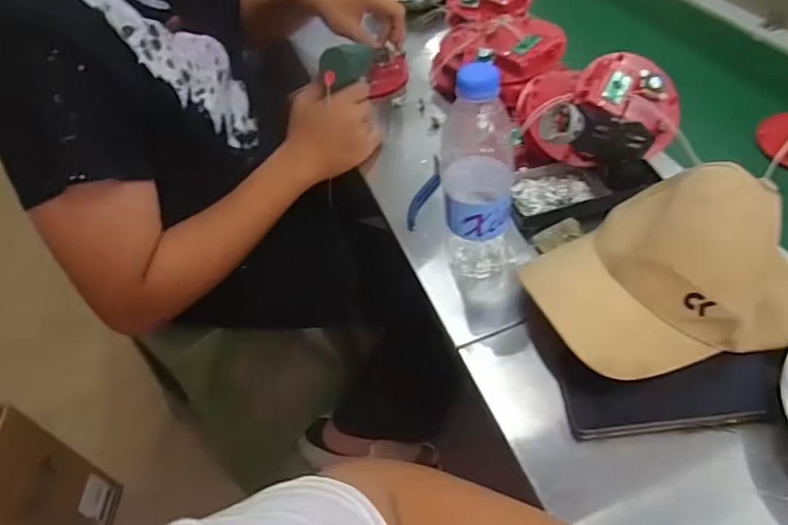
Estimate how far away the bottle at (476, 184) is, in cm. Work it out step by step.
Endpoints: (476, 61), (476, 280)
Actual span ~ 20.0 cm
Span in the image = 280 - 61 = 219 px
Focal length ~ 540 px
Depth = focal length * actual span / span in the image = 540 * 20.0 / 219 = 49.3 cm
